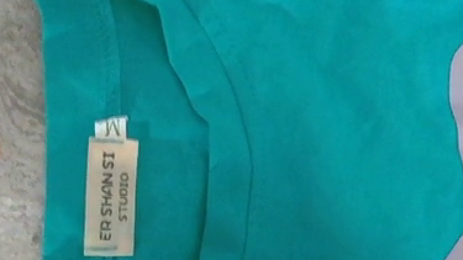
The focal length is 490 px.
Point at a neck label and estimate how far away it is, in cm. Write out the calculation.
Location: (111, 187)
Edges: (108, 255), (114, 117)
Size in the image = sqrt((114 - 108)**2 + (255 - 117)**2) = 138 px
True size ~ 4.6 cm
Depth = focal length * true size / size in the image = 490 * 4.6 / 138 = 16.3 cm
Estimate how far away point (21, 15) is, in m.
0.151
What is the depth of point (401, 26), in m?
0.180
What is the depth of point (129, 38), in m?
0.159
